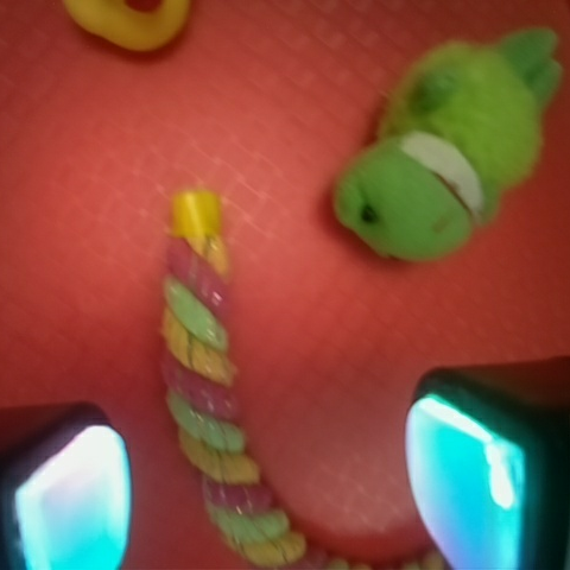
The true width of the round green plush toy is 4cm.
